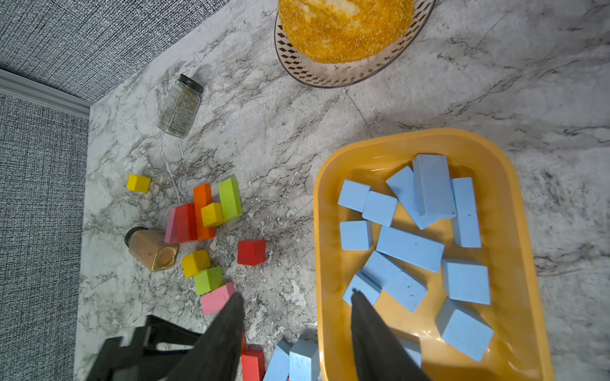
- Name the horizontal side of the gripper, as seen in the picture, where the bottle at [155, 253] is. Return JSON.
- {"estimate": "left"}
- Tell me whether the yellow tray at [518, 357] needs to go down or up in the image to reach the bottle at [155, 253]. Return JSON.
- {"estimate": "up"}
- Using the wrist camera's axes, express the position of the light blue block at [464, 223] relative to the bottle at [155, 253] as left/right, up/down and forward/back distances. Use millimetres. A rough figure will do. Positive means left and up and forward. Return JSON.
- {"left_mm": -404, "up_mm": 79, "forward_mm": -175}
